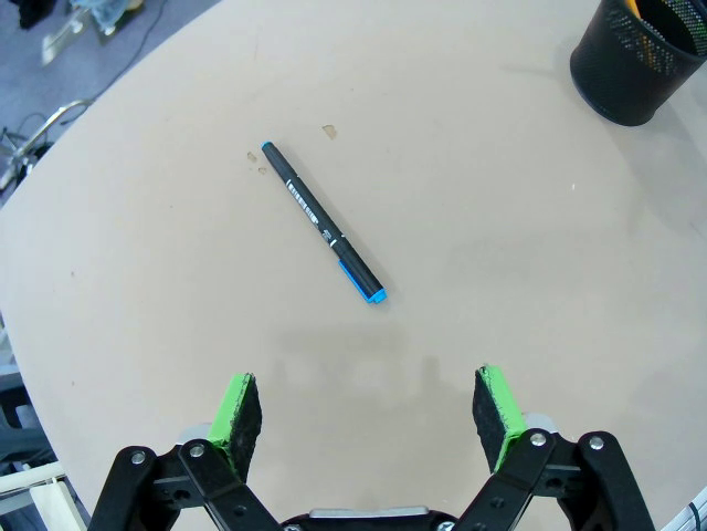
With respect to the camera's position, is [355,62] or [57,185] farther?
[57,185]

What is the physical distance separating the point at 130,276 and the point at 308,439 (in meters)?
0.172

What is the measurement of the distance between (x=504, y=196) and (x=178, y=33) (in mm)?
307

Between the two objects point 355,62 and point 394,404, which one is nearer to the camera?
point 394,404

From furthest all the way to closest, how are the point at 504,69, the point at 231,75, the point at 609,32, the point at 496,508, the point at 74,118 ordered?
the point at 74,118, the point at 231,75, the point at 504,69, the point at 609,32, the point at 496,508

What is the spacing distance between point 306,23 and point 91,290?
0.271 m

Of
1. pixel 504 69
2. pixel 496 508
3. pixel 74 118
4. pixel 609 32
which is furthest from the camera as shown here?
pixel 74 118

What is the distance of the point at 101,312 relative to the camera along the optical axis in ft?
0.866

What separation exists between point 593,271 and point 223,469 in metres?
0.234

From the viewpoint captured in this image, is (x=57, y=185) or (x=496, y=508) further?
(x=57, y=185)

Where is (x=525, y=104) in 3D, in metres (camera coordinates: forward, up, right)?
(0.244, 0.116, 0.120)

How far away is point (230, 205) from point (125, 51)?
1.541 meters

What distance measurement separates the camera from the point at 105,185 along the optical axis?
280 mm

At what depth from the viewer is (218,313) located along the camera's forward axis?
251 millimetres

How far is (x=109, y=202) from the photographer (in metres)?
0.276

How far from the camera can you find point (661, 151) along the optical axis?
0.225m

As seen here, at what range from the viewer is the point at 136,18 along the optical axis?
128.0 cm

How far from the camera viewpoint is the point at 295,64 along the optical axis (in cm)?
27.1

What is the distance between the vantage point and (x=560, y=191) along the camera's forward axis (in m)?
0.232

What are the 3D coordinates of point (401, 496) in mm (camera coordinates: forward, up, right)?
(220, -139, 30)

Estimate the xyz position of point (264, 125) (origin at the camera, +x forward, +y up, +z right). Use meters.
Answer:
(0.267, 0.103, -0.063)

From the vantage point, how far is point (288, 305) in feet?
0.805

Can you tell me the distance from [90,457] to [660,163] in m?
0.493
